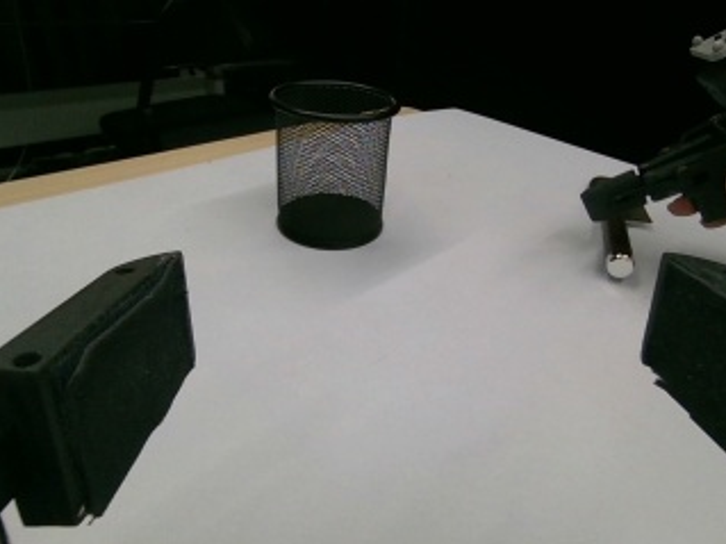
Q1. Does the cup located at (315, 205) stretch wider than 5 cm?
A1. yes

Q2. So how long's the cup located at (315, 205)?
A2. around 12.9 cm

Q3. the depth at the cup located at (315, 205)?
A3. Looks like 34.2 cm.

